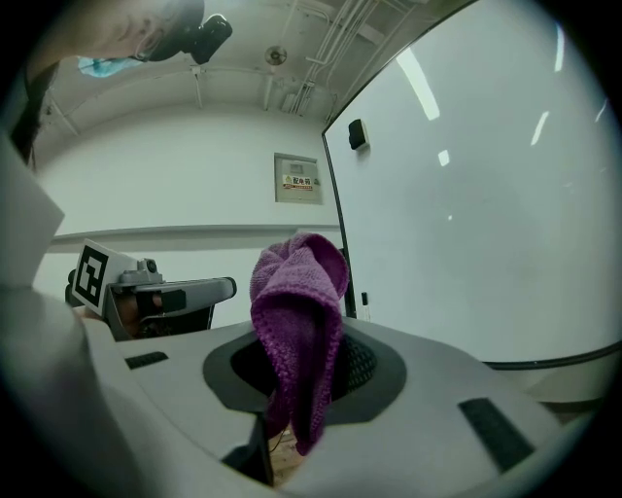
<question>Work out how far pixel column 256, row 246 is from the camera's viewpoint.
A. 26.7 inches
B. 47.6 inches</question>
<answer>B. 47.6 inches</answer>
<question>In this image, is pixel column 281, row 205 over 30 inches away from the camera?
A. Yes
B. No</question>
<answer>A. Yes</answer>
<question>Next: pixel column 227, row 140 or pixel column 405, row 217, which is closer to the camera?
A. pixel column 405, row 217
B. pixel column 227, row 140</question>
<answer>A. pixel column 405, row 217</answer>
<question>Quick one: depth of pixel column 231, row 128?
A. 91.7 inches
B. 45.8 inches</question>
<answer>B. 45.8 inches</answer>
